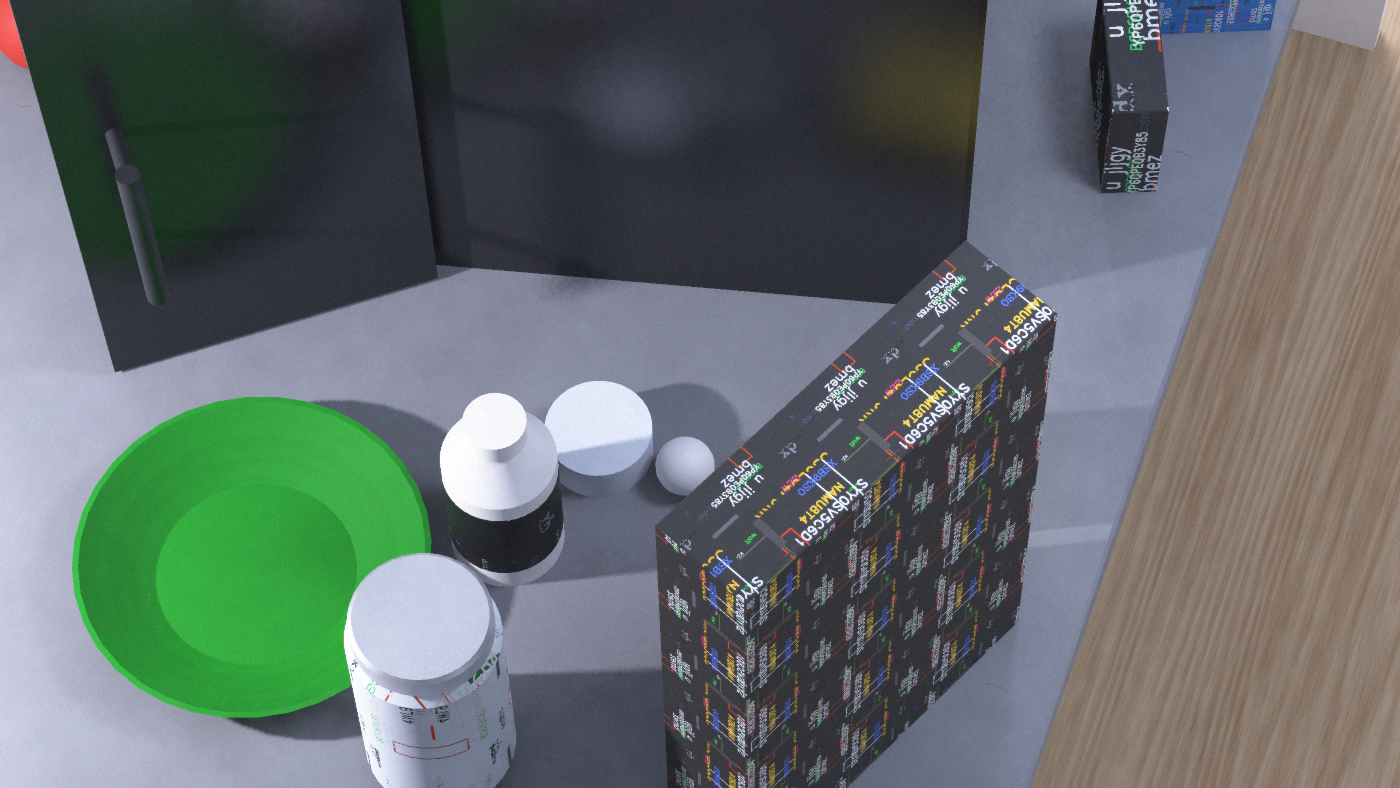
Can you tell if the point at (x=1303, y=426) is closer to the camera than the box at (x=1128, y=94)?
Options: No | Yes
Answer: No
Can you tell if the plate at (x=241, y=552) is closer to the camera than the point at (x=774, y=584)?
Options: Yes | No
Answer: No
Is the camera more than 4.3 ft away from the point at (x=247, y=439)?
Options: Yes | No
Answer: Yes
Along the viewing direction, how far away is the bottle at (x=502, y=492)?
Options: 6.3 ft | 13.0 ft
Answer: 6.3 ft
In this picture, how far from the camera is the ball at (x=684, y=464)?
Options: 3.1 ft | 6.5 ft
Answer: 6.5 ft
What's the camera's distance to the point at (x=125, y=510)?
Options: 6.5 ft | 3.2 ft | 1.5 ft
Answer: 6.5 ft
